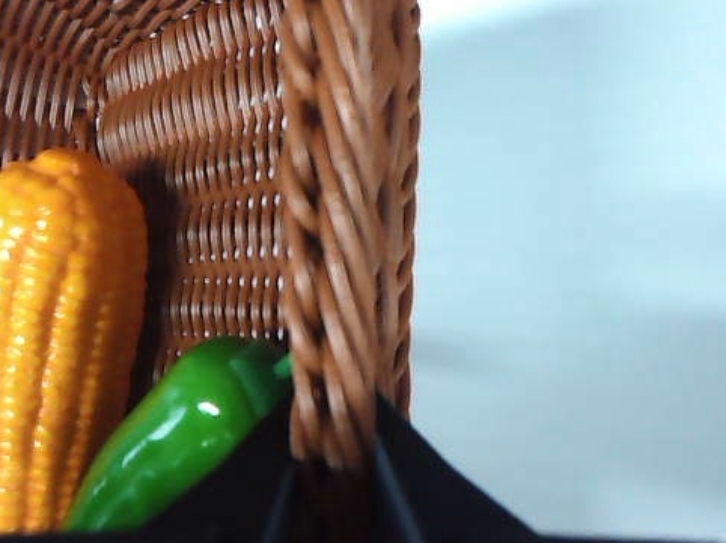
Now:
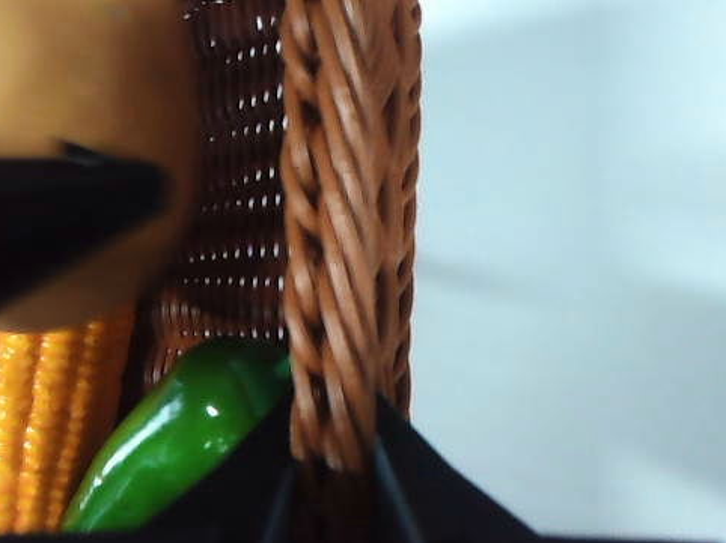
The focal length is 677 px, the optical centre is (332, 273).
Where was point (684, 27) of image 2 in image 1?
[451, 160]
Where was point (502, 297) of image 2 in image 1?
hidden
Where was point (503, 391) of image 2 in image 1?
hidden
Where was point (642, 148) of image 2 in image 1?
[428, 261]
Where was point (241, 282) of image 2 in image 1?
moved
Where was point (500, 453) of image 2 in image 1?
out of view
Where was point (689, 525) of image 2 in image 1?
out of view
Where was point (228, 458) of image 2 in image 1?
on the gripper
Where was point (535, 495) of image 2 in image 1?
out of view
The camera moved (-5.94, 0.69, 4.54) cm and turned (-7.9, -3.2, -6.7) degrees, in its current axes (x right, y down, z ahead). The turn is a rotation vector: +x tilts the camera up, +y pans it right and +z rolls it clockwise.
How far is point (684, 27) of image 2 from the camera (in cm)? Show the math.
Match in image 1: (451, 160)
Lens distortion: small
With the camera's turn undone = (451, 160) rotated by (7.9, 3.2, 6.7) degrees = (514, 77)
Shift in x = 514 - 684 = -170 px
Pixels from centre = 514 - 332 = 182 px
Depth = (focal length * move right - pixels from centre * move ahead) / shift = (677 * (-5.94) - 182 * 4.54) / (-170) = (-4021.38 - 826.28) / (-170) = -4847.66 / (-170) = 28.5 cm
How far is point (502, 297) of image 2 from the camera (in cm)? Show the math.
Match in image 1: hidden, so can't triangulate
Depth by eye: about 29.8 cm
